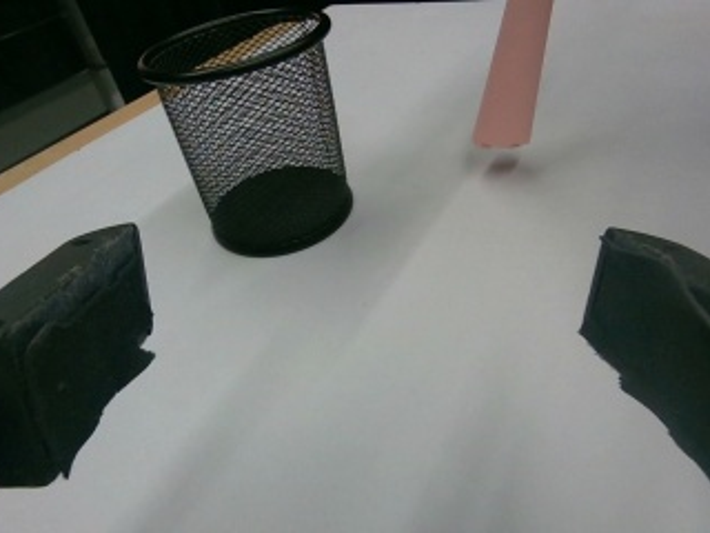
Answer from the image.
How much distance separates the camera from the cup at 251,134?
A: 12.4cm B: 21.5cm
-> B
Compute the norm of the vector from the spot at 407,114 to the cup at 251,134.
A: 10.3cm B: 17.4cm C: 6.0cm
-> B
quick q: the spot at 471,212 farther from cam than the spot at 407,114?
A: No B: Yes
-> A
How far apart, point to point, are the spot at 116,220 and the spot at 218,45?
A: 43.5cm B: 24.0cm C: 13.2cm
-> C
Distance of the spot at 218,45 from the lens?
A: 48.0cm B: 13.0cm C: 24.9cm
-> C
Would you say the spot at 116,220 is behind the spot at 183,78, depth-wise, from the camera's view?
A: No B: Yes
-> B
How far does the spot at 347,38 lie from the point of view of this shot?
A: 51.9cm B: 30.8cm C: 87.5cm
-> A
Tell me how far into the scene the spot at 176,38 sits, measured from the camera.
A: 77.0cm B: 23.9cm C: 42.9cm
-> B
